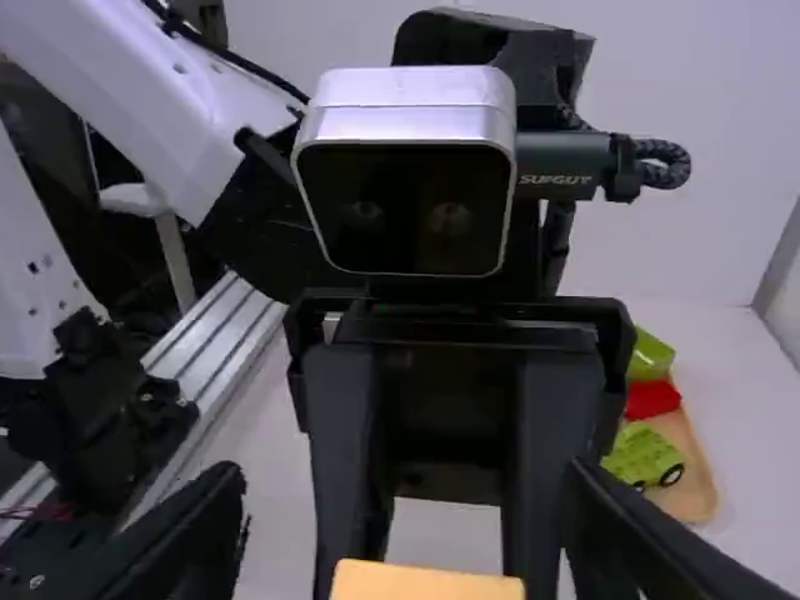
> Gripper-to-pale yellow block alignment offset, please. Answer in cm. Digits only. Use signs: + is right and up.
[-0.8, -0.3]
